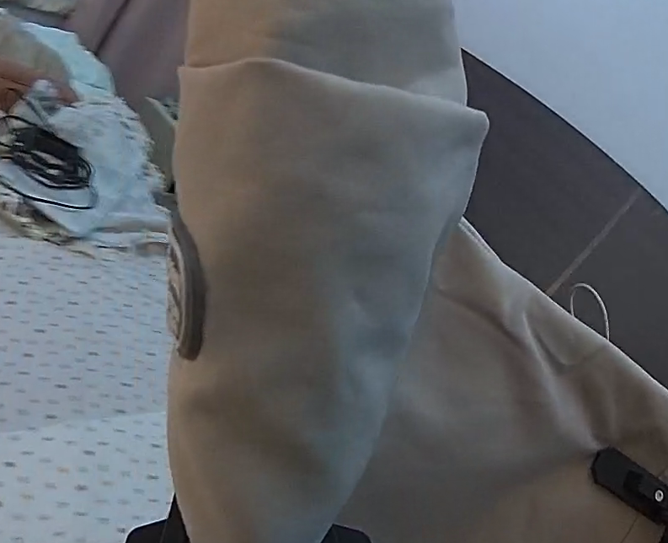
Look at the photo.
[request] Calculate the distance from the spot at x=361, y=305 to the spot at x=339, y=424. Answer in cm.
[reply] about 1.9 cm
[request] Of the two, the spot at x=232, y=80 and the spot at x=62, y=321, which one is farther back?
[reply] the spot at x=62, y=321
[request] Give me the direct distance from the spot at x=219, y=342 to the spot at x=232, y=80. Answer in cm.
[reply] about 3.8 cm
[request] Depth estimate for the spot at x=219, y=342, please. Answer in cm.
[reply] about 7.4 cm
